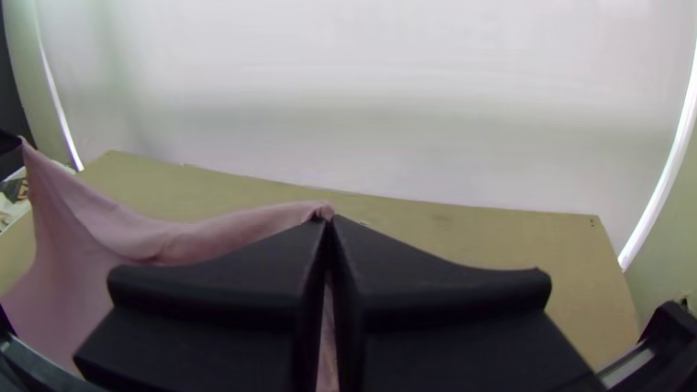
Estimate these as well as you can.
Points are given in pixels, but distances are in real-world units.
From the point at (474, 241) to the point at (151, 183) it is 64.0 cm.
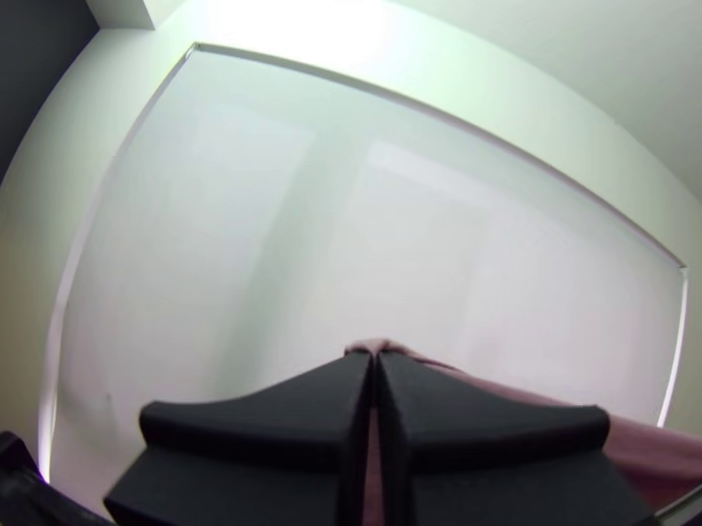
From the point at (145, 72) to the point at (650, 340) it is 185.3 cm.
